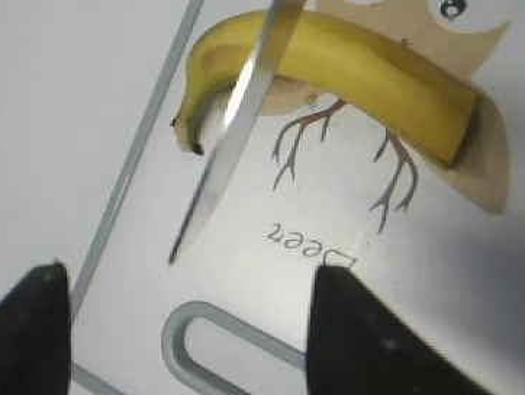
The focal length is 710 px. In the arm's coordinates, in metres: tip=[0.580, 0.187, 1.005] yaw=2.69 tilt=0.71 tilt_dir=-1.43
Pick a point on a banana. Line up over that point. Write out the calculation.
Banana: at (335, 55)
Going straight down, the gripper lands at: (399, 301)
Gap right in the image ≈ -0.016 m
Gap up in the image ≈ 0.107 m
Image right, in the arm's axes = (cos(yaw), sin(yaw)) = (cos(2.69), sin(2.69)) = (-0.900, 0.436)
Image up, in the arm's axes = (-sin(yaw), cos(yaw)) = (-0.436, -0.900)
Move = gap right × image right + gap up × image up = -0.016 × (-0.900, 0.436) + 0.107 × (-0.436, -0.900) = (-0.032, -0.103) m
Goal = tip + move = (0.580, 0.187) + (-0.032, -0.103) = (0.548, 0.084) m
Distance to move = √((-0.032)² + (-0.103)²) = 0.108 m
Lined up before the move (within 0.02 m)? 0.108 ≥ 0.02, so no
